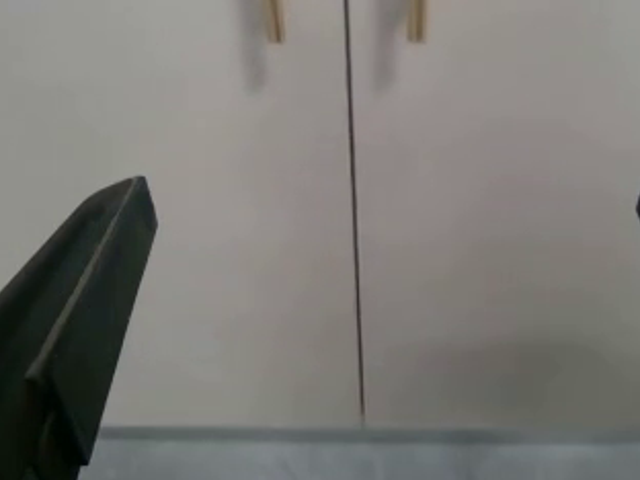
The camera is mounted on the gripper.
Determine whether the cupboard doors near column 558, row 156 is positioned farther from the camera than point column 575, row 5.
Yes.

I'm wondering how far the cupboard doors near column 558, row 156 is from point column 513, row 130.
Point column 513, row 130 and the cupboard doors near column 558, row 156 are 1.6 inches apart.

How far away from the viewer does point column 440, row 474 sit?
The distance between the lens and point column 440, row 474 is 31.8 inches.

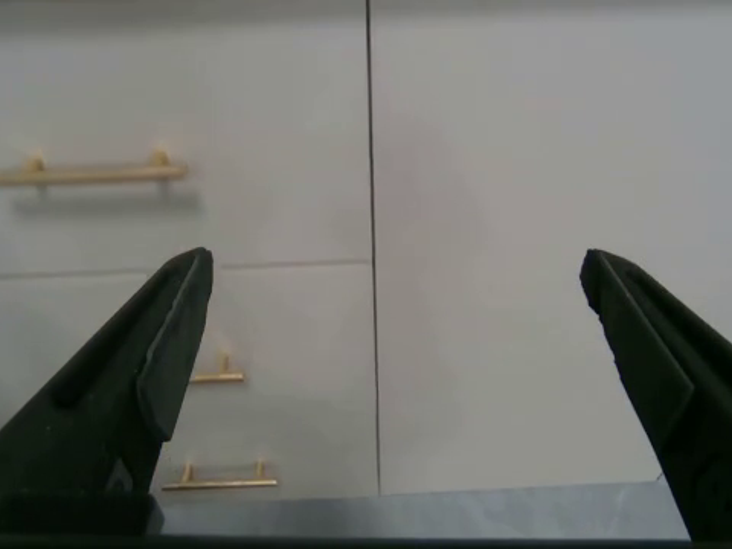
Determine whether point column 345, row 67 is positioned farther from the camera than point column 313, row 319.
No.

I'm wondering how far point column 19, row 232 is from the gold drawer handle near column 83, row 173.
The gold drawer handle near column 83, row 173 and point column 19, row 232 are 3.5 inches apart.

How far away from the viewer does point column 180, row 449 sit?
The distance between the lens and point column 180, row 449 is 23.0 inches.

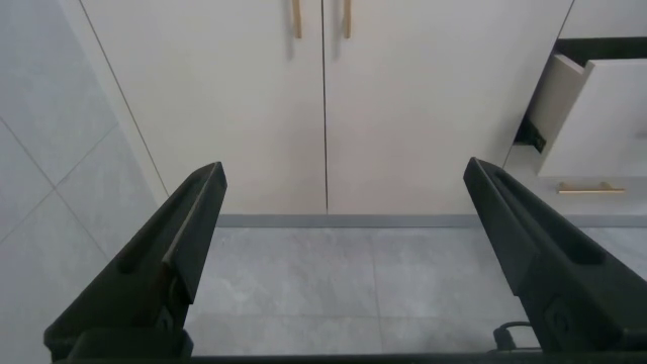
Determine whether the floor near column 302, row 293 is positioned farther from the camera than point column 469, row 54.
Yes.

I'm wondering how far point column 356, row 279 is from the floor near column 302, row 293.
The floor near column 302, row 293 and point column 356, row 279 are 5.8 inches apart.

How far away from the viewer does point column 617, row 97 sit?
The distance between the lens and point column 617, row 97 is 20.7 inches.

